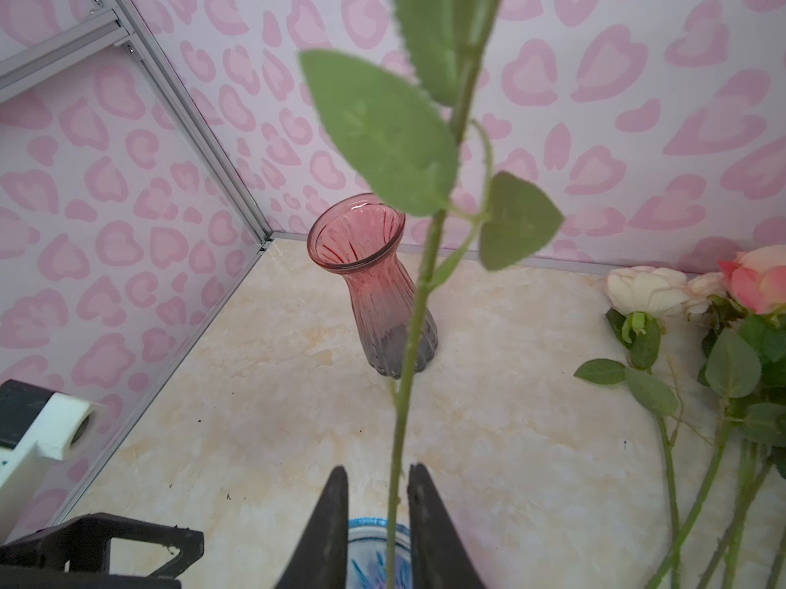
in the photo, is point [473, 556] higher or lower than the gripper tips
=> lower
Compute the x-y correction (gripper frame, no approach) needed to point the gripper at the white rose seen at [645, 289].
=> right by 0.306 m, down by 0.072 m
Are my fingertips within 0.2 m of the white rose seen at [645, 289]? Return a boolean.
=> false
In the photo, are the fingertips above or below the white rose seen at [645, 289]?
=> below
